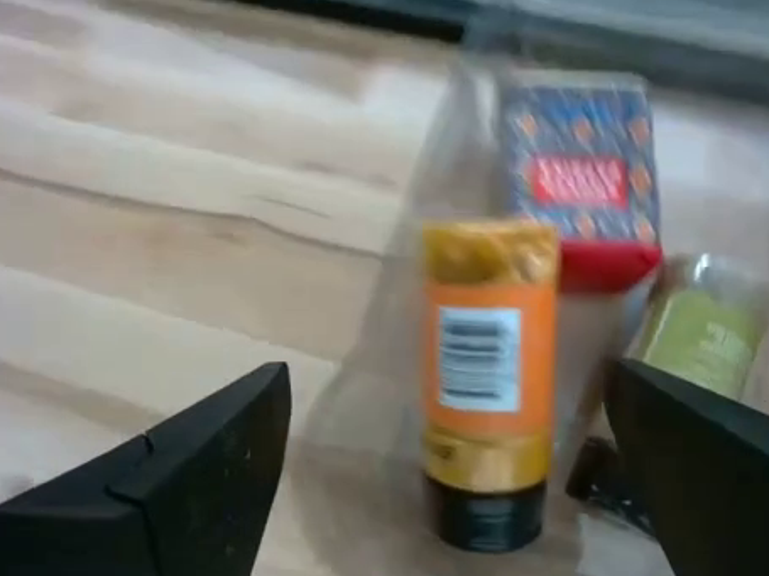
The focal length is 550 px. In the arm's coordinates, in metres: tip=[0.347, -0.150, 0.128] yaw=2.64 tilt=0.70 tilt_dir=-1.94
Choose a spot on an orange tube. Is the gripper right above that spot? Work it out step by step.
Orange tube: pixel (489, 377)
Going straight down, the gripper lands at: (467, 431)
Offset right in the image ≈ 0.008 m
Offset up in the image ≈ 0.017 m
Image right, in the arm's axes = (cos(yaw), sin(yaw)) = (cos(2.64), sin(2.64)) = (-0.877, 0.481)
Image up, in the arm's axes = (-sin(yaw), cos(yaw)) = (-0.481, -0.877)
Move = offset right × image right + offset up × image up = 0.008 × (-0.877, 0.481) + 0.017 × (-0.481, -0.877) = (-0.015, -0.011) m
New position = tip + move = (0.347, -0.150) + (-0.015, -0.011) = (0.332, -0.161) m
Length of the move = √((-0.015)² + (-0.011)²) = 0.019 m
Lined up (within 0.02 m)? 0.019 < 0.02, so yes
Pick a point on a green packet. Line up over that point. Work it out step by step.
Green packet: pixel (697, 335)
Going straight down, the gripper lands at: (467, 431)
Offset right in the image ≈ 0.086 m
Offset up in the image ≈ 0.036 m
Image right, in the arm's axes = (cos(yaw), sin(yaw)) = (cos(2.64), sin(2.64)) = (-0.877, 0.481)
Image up, in the arm's axes = (-sin(yaw), cos(yaw)) = (-0.481, -0.877)
Move = offset right × image right + offset up × image up = 0.086 × (-0.877, 0.481) + 0.036 × (-0.481, -0.877) = (-0.093, 0.010) m
New position = tip + move = (0.347, -0.150) + (-0.093, 0.010) = (0.254, -0.140) m
Length of the move = √((-0.093)² + 0.010²) = 0.094 m
Lined up before the move (within 0.02 m)? 0.094 ≥ 0.02, so no
